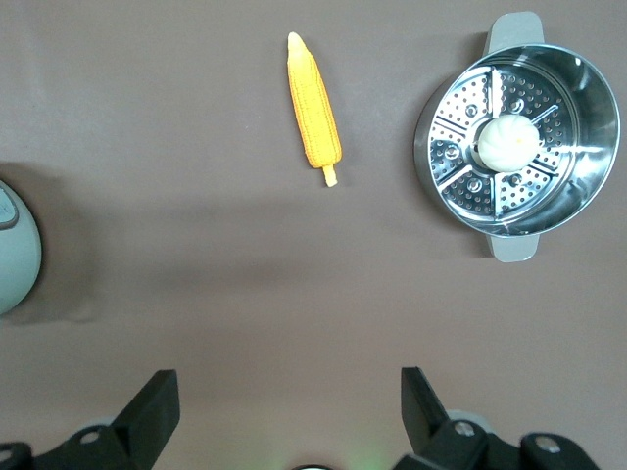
Gripper needs to face the yellow corn. What's the shift across and up/down? Round it.
=> 1 cm to the right / 19 cm up.
What depth does the camera see the yellow corn at? Round it.
=> 50 cm.
